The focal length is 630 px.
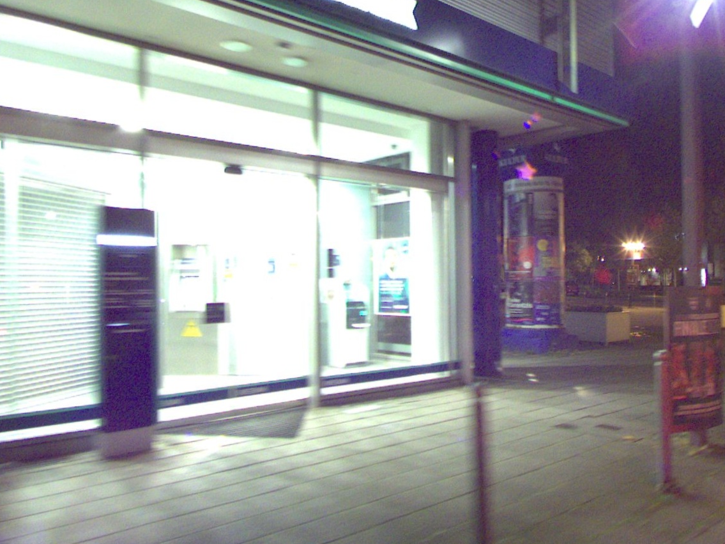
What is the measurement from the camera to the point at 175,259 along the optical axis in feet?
32.1

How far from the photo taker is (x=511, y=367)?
32.8 feet

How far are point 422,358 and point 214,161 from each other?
3.95 m

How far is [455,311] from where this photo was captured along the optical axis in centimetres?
871

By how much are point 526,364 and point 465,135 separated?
3.85 meters

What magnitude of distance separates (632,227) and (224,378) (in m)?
51.8

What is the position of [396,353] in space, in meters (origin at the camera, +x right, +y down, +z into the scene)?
(0.69, 1.53, 12.48)

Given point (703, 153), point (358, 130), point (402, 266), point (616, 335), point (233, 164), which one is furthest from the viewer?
point (616, 335)

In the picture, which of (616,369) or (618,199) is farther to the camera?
(618,199)

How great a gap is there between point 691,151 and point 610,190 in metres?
55.5

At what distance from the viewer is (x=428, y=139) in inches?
340

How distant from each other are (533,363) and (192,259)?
5704 mm

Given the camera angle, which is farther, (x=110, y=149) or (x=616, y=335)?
(x=616, y=335)

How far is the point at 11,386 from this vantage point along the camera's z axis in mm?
6955

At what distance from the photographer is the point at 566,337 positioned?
41.2ft

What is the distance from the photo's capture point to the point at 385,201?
437 inches

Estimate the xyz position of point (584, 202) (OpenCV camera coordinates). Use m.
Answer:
(19.22, -5.82, 54.91)

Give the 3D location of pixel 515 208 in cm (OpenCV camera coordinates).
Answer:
(309, -123, 1278)

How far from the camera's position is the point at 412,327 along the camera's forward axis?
28.0 ft

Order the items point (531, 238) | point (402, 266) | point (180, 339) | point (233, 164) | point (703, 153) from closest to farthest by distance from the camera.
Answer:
1. point (703, 153)
2. point (233, 164)
3. point (180, 339)
4. point (402, 266)
5. point (531, 238)

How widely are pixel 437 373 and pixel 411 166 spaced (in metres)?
2.70

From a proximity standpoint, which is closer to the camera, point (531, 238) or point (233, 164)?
point (233, 164)

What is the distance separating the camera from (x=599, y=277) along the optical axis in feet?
218
